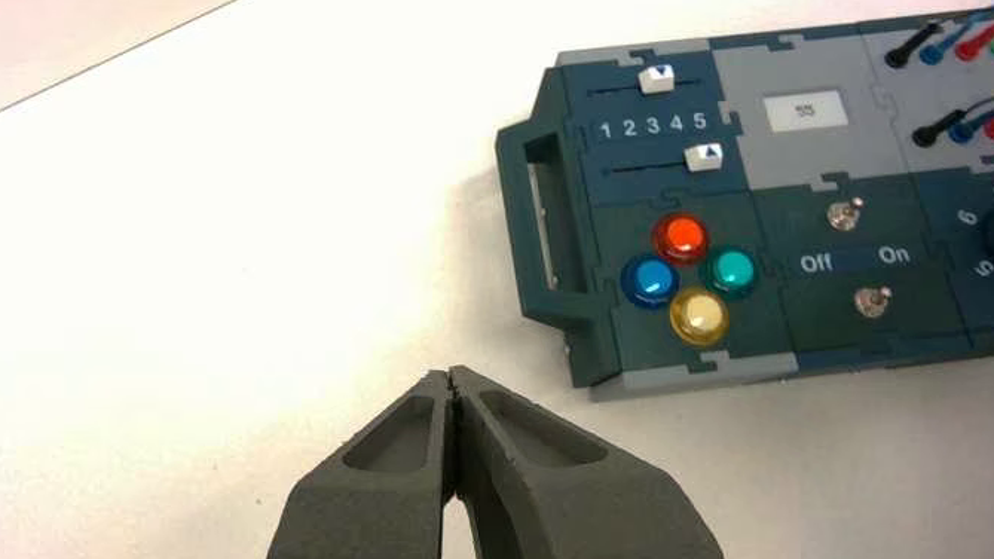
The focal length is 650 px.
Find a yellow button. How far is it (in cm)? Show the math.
Pixel: (699, 309)
Edge pixels: (698, 287), (698, 345)
Size in the image = 345 - 287 = 58 px
Real size ≈ 3.3 cm
Depth = focal length * real size / size in the image = 650 * 3.3 / 58 = 37.0 cm
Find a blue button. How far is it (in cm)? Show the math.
Pixel: (651, 280)
Edge pixels: (621, 281), (678, 281)
Size in the image = 678 - 621 = 57 px
Real size ≈ 3.2 cm
Depth = focal length * real size / size in the image = 650 * 3.2 / 57 = 36.5 cm
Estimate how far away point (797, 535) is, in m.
0.417
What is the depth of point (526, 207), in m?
0.391
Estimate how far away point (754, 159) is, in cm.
39.6
